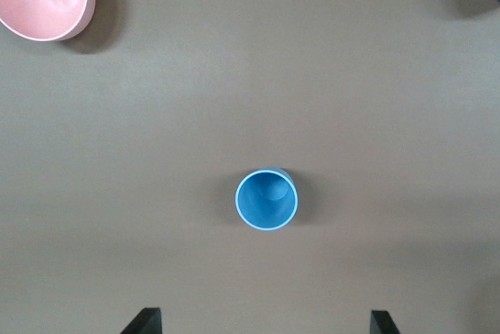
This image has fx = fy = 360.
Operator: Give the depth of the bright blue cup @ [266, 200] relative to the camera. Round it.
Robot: Depth: 55 cm.
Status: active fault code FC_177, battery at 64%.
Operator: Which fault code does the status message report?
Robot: FC_177
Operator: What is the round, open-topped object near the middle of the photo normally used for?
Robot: Holding drinks
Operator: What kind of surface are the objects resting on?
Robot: They are on a plain, flat, greyish surface.
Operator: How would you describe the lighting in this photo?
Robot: The lighting is soft and fairly even, with faint, blurry shadows around the objects.
